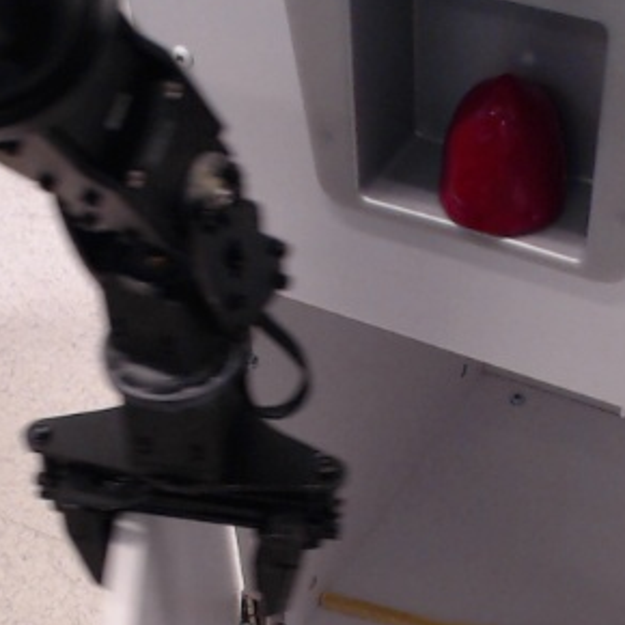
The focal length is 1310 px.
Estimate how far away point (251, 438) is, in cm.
42.2
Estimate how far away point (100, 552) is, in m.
0.443
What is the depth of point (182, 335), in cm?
35.8
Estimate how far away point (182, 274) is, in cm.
35.4
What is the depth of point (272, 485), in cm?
41.0
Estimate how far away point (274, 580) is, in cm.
44.0
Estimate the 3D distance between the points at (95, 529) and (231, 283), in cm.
11.8
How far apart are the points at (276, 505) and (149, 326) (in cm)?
8.5
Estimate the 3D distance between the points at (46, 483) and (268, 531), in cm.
7.7
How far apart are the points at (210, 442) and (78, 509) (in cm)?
5.9
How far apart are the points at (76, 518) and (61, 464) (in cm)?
1.9
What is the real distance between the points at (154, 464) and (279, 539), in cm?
4.7
